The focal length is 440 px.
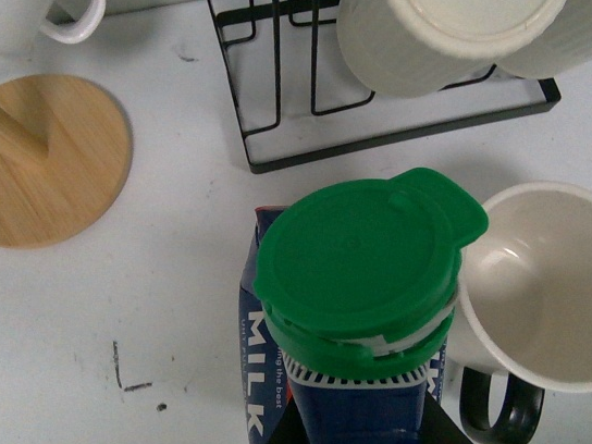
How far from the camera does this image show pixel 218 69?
32.5 centimetres

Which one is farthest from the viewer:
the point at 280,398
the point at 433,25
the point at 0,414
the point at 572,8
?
the point at 0,414

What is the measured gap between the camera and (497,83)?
1.031 ft

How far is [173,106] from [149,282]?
0.128m

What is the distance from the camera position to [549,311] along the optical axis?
253 millimetres

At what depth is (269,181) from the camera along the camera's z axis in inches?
11.73

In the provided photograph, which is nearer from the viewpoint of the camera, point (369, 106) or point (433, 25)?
point (433, 25)

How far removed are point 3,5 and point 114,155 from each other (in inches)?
4.60

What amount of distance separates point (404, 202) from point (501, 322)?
0.758ft

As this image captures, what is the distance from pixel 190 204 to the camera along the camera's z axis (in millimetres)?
293

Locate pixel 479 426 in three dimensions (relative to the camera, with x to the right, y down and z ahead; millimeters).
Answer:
(96, 106, 222)

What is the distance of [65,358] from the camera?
0.262 m

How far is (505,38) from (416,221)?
0.438 ft

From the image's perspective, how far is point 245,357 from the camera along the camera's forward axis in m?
0.132

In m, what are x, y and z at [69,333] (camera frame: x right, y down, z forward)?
(-0.140, 0.069, 0.266)

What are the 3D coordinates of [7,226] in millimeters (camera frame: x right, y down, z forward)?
(-183, 3, 275)

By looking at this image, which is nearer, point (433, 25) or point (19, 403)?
point (433, 25)

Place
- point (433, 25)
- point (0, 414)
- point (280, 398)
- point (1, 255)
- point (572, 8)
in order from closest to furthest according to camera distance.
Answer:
point (280, 398), point (433, 25), point (572, 8), point (0, 414), point (1, 255)

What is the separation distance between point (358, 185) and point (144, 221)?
0.802 feet

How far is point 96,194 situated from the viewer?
282 millimetres

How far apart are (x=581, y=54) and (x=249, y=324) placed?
0.709 ft

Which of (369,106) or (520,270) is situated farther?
(369,106)

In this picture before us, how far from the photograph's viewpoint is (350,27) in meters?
0.211
